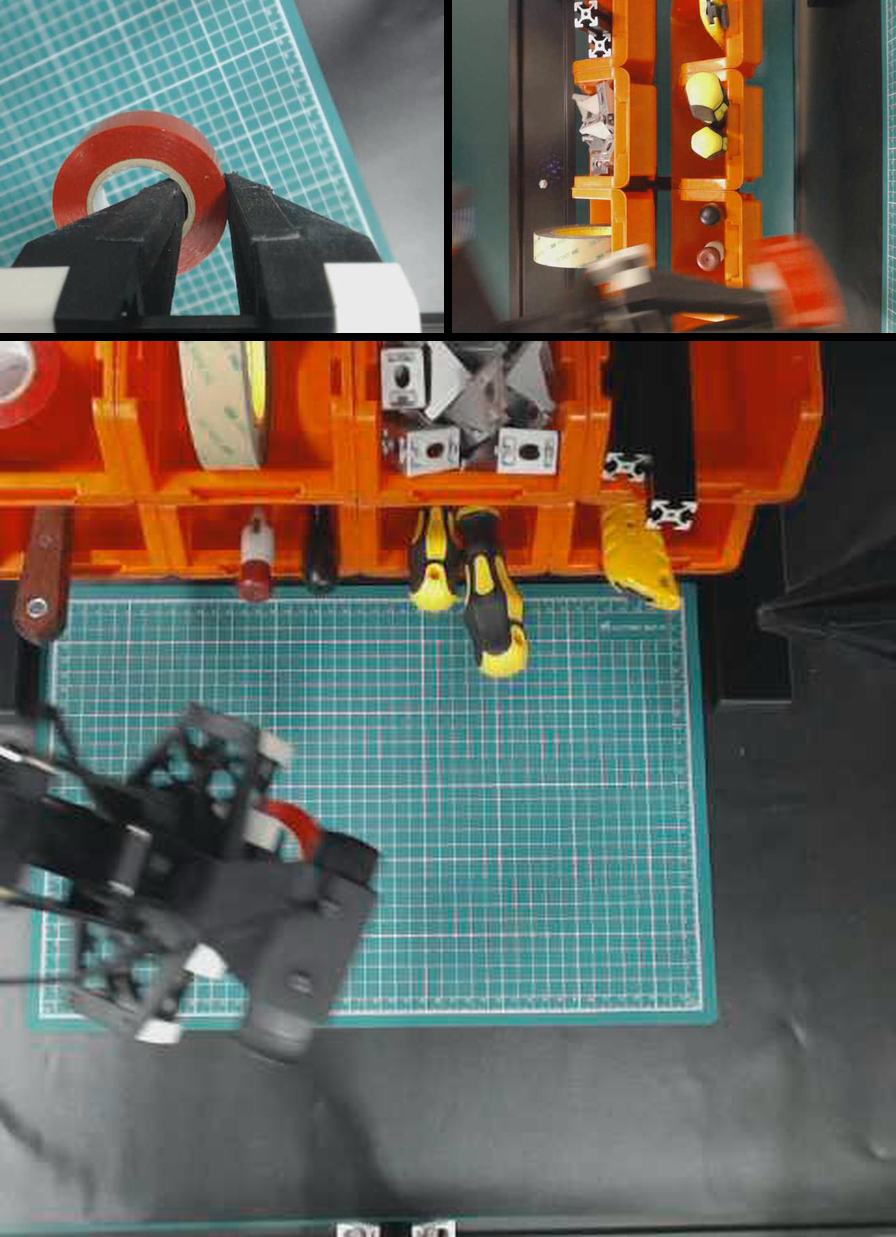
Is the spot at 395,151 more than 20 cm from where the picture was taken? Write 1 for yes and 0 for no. 1
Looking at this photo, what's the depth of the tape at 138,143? 13.6 cm
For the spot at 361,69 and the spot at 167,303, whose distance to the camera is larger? The spot at 361,69
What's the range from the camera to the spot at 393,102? 29.1 cm
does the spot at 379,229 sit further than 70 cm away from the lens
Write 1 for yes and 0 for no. 0
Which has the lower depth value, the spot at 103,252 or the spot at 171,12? The spot at 103,252
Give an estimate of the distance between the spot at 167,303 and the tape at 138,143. 4.8 cm
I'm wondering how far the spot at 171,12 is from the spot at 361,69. 13.0 cm
